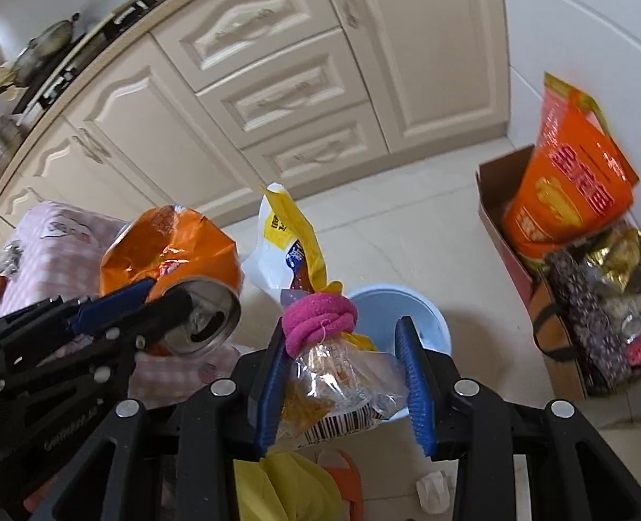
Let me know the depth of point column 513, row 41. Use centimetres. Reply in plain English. From the viewpoint of this photo, point column 513, row 41 is 58.2cm away.
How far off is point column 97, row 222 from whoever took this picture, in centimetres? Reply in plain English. The range from the camera to point column 97, row 222 is 36.5cm.
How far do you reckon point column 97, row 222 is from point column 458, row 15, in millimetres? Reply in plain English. The direct distance between point column 97, row 222 and point column 458, row 15 works out to 838mm.
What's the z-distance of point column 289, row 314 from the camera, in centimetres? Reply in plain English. From the viewpoint of this photo, point column 289, row 314 is 10.2cm away.
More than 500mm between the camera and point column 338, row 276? yep
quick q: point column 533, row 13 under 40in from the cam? yep
